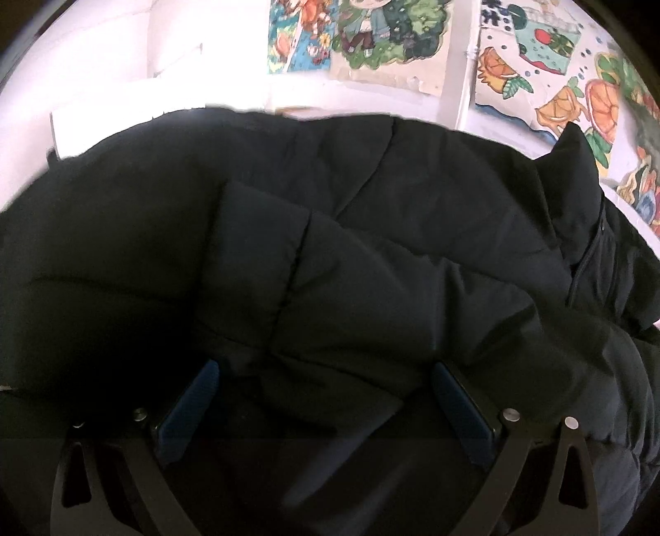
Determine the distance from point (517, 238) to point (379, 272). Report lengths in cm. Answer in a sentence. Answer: The actual distance between point (517, 238) and point (379, 272) is close to 10.8 cm.
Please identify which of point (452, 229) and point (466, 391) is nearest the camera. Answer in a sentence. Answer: In the comparison between point (452, 229) and point (466, 391), the closer to the camera is point (466, 391).
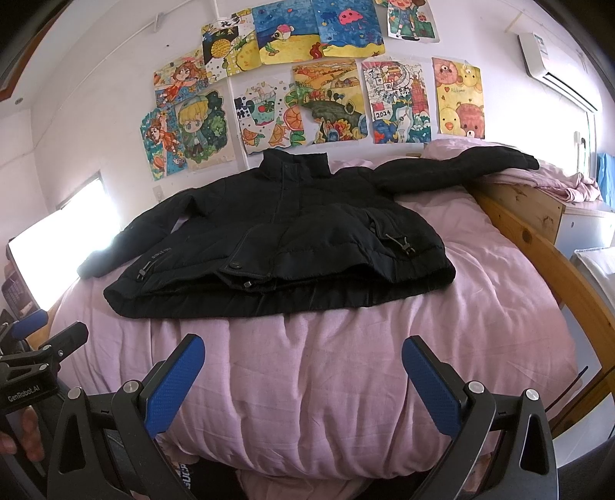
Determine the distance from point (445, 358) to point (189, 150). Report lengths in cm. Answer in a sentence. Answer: The actual distance between point (445, 358) and point (189, 150) is close to 118.5 cm.
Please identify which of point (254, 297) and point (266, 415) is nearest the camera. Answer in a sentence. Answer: In the comparison between point (254, 297) and point (266, 415), the closer to the camera is point (266, 415).
